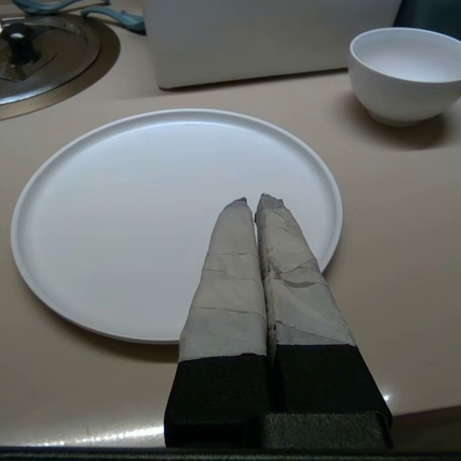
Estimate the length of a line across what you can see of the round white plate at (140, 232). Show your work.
Real size ≈ 24.2 cm
Edges: (30, 287), (309, 149)
Size in the image = √((309 - 30)² + (287 - 149)²) = 311 px
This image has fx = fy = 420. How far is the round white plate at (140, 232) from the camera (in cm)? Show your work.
Depth = focal length · real size / size in the image = 420 · 24.2 / 311 = 32.7 cm
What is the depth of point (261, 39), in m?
0.439
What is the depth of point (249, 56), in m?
0.451
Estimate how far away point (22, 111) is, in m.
0.440
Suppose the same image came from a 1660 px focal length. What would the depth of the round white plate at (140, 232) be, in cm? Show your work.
Depth = focal length · real size / size in the image = 1660 · 24.2 / 311 = 129.2 cm
